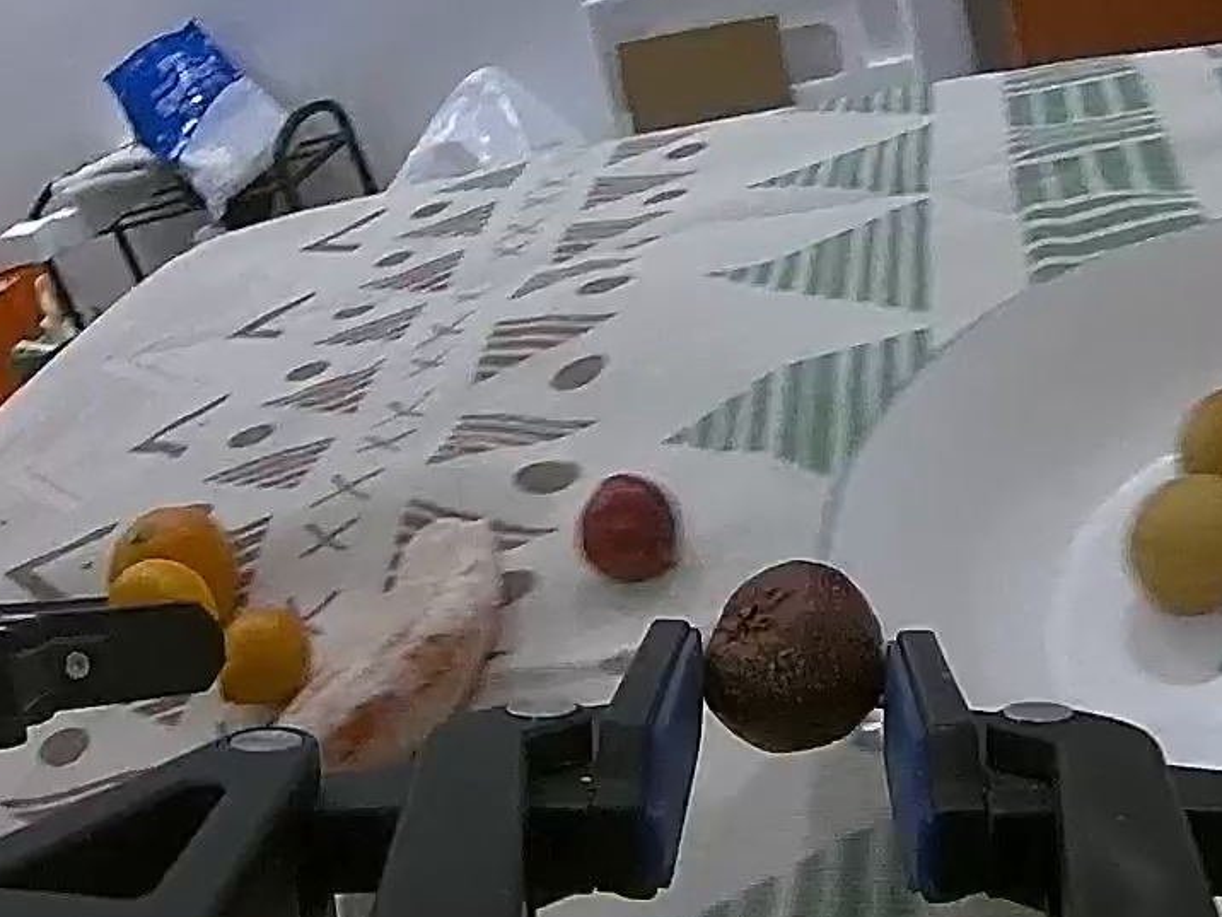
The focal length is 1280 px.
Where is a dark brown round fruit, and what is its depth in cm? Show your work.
Position in the image: (627, 528)
Edge pixels: (628, 473), (628, 581)
Size in pixels = 581 - 473 = 108 px
True size ≈ 2.5 cm
Distance from the camera = focal length * true size / size in pixels = 1280 * 2.5 / 108 = 29.6 cm
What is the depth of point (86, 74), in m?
1.993
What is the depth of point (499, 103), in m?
1.721
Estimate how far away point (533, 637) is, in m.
0.288
